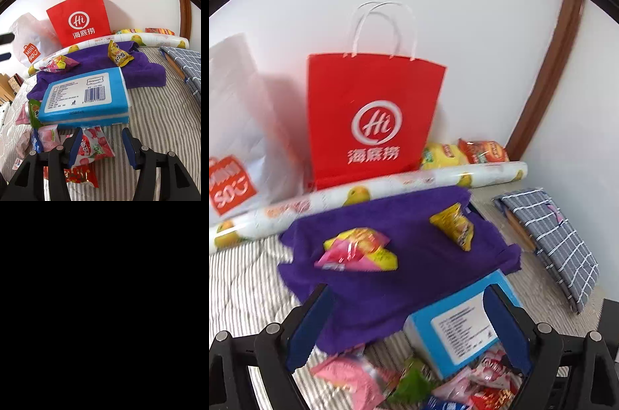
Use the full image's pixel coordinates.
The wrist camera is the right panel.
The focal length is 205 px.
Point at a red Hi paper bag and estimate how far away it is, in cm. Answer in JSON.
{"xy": [373, 119], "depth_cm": 29.3}
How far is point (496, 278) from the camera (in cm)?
27.2
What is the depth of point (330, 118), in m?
0.259
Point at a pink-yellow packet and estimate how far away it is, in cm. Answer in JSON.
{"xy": [356, 252], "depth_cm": 25.5}
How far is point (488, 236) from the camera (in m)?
0.373
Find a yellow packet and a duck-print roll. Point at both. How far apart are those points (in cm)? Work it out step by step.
Yellow packet: at (454, 225), depth ≈ 34.9 cm
Duck-print roll: at (359, 195), depth ≈ 33.6 cm
Difference in the image plane ≈ 17.0 cm
Depth difference = 34.9 - 33.6 = 1.3 cm
Distance = √(difference in the image plane² + depth difference²) = √(17.0² + 1.3²) = 17.0 cm
